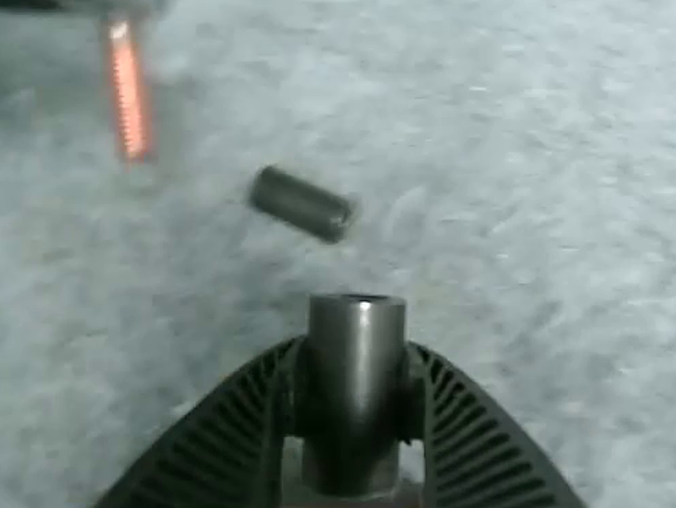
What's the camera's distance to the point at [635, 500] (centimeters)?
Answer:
17.1 cm.
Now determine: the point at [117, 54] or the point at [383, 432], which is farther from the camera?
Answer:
The point at [117, 54].
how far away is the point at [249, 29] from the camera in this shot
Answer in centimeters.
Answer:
28.7 cm.
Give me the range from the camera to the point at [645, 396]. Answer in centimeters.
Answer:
19.0 cm.
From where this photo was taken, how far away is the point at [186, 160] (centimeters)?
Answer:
23.9 cm.
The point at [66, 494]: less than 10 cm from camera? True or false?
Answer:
False.
